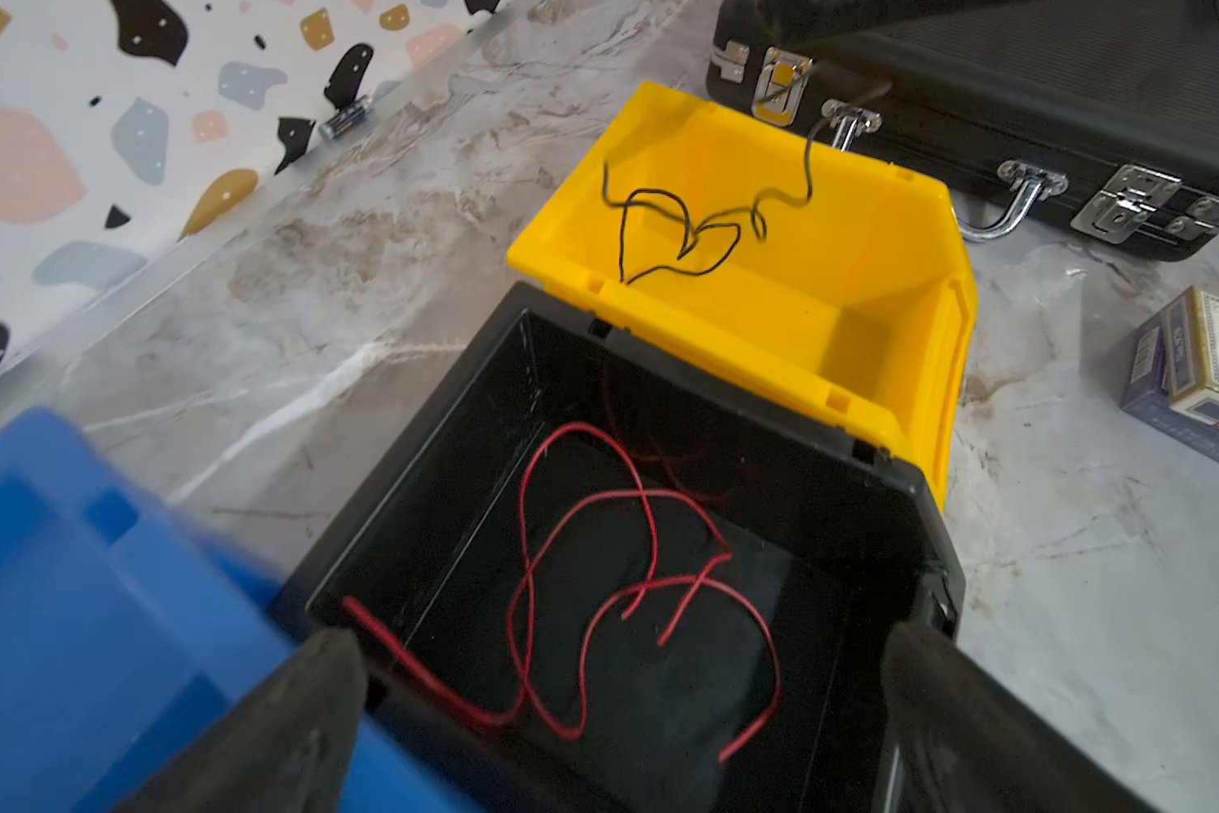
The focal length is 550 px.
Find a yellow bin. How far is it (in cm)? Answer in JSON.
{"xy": [829, 317], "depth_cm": 27.4}
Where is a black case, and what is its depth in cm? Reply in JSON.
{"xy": [1096, 83], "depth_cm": 30.1}
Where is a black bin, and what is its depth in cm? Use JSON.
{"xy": [823, 512], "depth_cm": 18.2}
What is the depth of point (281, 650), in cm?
10.3
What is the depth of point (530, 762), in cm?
17.7
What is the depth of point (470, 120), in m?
0.366
